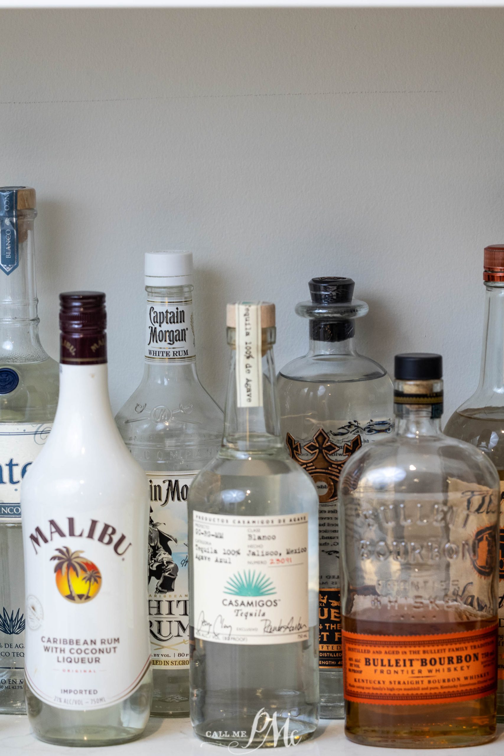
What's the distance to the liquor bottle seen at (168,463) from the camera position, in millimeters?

983 millimetres

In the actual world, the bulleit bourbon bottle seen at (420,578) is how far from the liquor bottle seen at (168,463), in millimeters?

201 millimetres

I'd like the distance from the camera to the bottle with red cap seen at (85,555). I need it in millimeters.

899 millimetres

